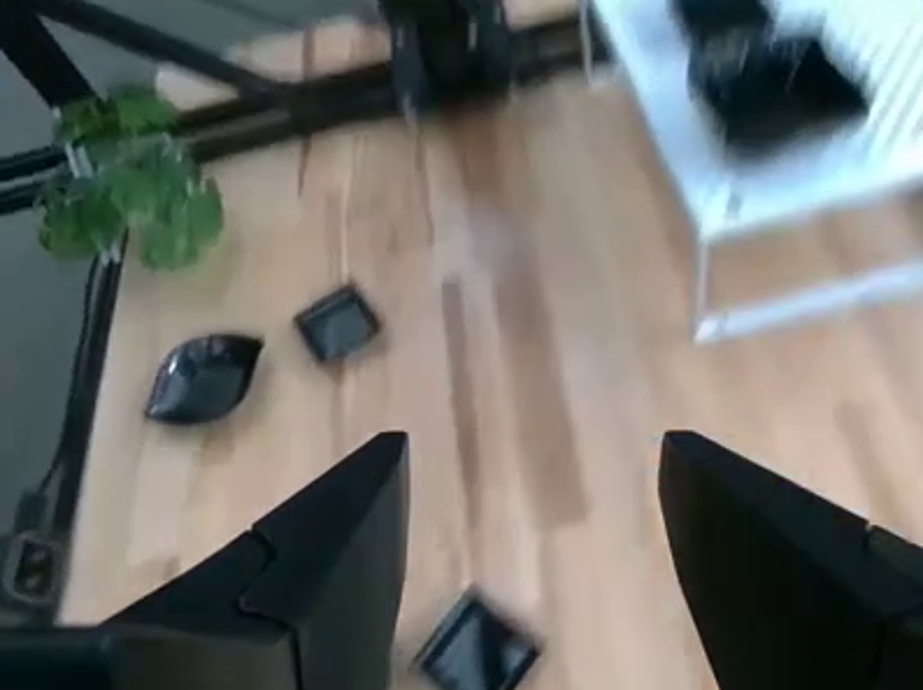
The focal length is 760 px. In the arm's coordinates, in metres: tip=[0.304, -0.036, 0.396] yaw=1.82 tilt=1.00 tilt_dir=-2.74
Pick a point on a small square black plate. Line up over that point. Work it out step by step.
Small square black plate: pixel (477, 653)
Going straight down, the gripper lands: below the picture
Offset right in the picture ≈ -0.104 m
Offset up in the picture ≈ 0.059 m
Picture right, in the arm's axes = (cos(yaw), sin(yaw)) = (cos(1.82), sin(1.82)) = (-0.247, 0.969)
Picture up, in the arm's axes = (-sin(yaw), cos(yaw)) = (-0.969, -0.247)
Move = offset right × picture right + offset up × picture up = -0.104 × (-0.247, 0.969) + 0.059 × (-0.969, -0.247) = (-0.031, -0.115) m
Target = tip + move = (0.304, -0.036) + (-0.031, -0.115) = (0.273, -0.151) m
Distance to move = √((-0.031)² + (-0.115)²) = 0.119 m
Lined up already (within 0.02 m)? 0.119 ≥ 0.02, so no
